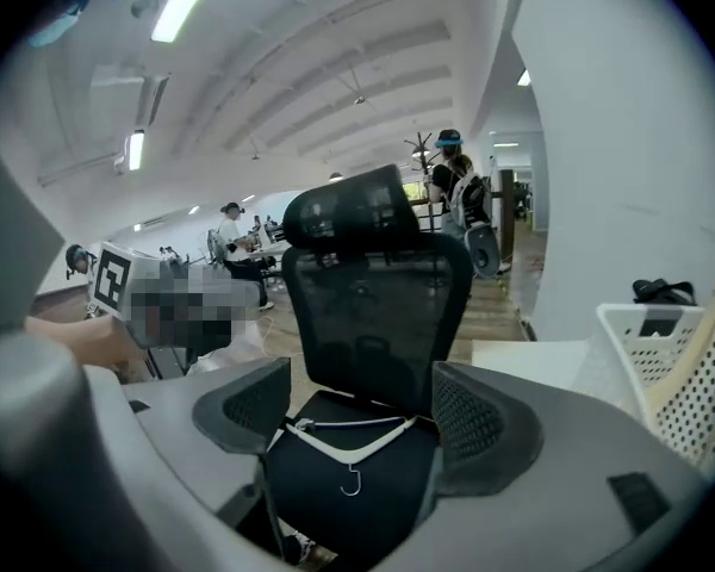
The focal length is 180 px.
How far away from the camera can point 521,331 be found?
1211 mm

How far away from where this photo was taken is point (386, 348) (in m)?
0.459

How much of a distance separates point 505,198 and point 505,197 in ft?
0.046

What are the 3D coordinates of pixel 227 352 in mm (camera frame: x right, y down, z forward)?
(-1413, 739, 1692)

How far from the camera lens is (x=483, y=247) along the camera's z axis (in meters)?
1.283

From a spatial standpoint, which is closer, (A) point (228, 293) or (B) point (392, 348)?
(A) point (228, 293)

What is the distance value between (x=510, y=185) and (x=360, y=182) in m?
2.319

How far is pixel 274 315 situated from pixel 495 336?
2.455m

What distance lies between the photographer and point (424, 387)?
0.423 metres

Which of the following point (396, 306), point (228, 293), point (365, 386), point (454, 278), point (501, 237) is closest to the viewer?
point (228, 293)

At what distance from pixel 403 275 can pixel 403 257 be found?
0.041 m

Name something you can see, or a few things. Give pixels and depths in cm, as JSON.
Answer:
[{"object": "black chair", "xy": [370, 296], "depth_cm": 44.7}]

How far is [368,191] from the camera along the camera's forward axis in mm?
339

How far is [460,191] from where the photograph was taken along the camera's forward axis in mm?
1148

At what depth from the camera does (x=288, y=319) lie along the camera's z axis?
2.142 m

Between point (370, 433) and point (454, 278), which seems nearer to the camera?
point (454, 278)

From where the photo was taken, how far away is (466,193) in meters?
1.135

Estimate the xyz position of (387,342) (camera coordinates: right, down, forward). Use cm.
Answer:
(7.7, 14.5, 45.4)
